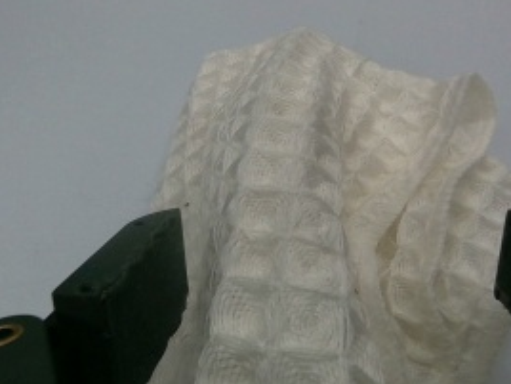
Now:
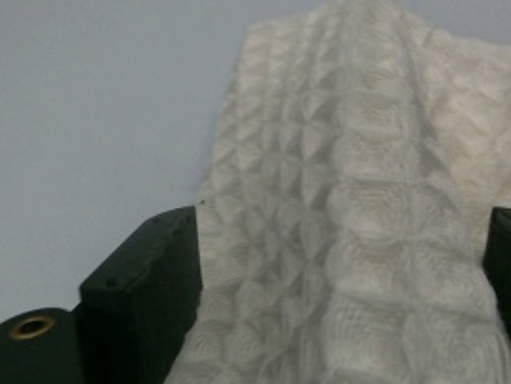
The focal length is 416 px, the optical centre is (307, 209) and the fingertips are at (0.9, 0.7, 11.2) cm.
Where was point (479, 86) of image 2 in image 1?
[400, 112]
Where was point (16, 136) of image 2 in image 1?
out of view
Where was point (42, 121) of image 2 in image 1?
[20, 135]
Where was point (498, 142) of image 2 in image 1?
[411, 161]
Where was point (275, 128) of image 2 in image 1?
[211, 147]
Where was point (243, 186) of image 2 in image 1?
[187, 197]
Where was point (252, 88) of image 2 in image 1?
[201, 111]
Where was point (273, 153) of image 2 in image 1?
[208, 168]
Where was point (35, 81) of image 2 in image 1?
[14, 98]
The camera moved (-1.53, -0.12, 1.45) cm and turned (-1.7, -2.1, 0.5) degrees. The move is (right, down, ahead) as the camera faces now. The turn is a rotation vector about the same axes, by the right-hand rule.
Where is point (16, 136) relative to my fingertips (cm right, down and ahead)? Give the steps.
In image 1: out of view, so can't triangulate
Depth by eye ≈ 16.7 cm
Right of the camera = (x - centre x) * depth / focal length = (16 - 307) * 16.7 / 416 = -11.7 cm
Down from the camera = (y - centre y) * depth / focal length = (136 - 209) * 16.7 / 416 = -2.9 cm
Offset = (right, down, depth) - fingertips = (-11.7, -2.9, 16.7) - (0.9, 0.7, 11.2) = (-12.6, -3.6, 5.5) cm
Between the fingers? no
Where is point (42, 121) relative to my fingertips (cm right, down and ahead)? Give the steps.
In image 1: (20, 135)
Lens distortion: small
With the camera's turn undone = (20, 135) rotated by (1.7, 2.1, -0.5) degrees = (40, 127)
Shift in y = 127 - 121 = 6 px, too small to triangulate
Depth by eye ≈ 17.1 cm
Right of the camera = (x - centre x) * depth / focal length = (42 - 307) * 17.1 / 416 = -10.9 cm
Down from the camera = (y - centre y) * depth / focal length = (121 - 209) * 17.1 / 416 = -3.6 cm
Offset = (right, down, depth) - fingertips = (-10.9, -3.6, 17.1) - (0.9, 0.7, 11.2) = (-11.8, -4.3, 5.9) cm
Between the fingers? no
